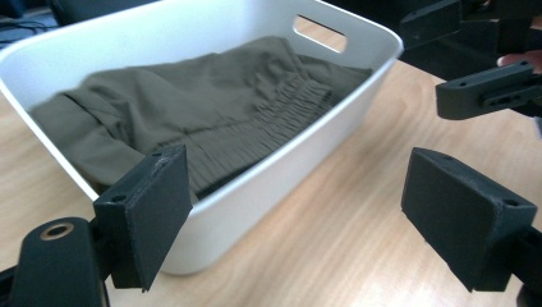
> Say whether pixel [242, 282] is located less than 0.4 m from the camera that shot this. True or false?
True
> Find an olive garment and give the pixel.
[211, 120]
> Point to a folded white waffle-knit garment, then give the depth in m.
Not in the image
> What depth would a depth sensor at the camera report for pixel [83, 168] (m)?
0.159
